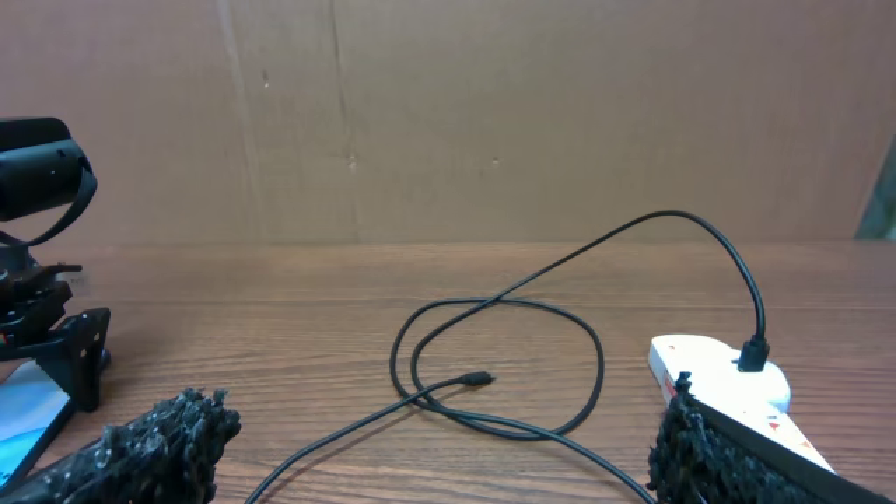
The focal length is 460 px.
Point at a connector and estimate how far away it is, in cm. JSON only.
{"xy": [753, 354], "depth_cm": 28.2}
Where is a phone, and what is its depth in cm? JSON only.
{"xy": [35, 403], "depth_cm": 36.9}
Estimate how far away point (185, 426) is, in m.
0.08
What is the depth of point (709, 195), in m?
0.59
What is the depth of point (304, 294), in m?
0.53
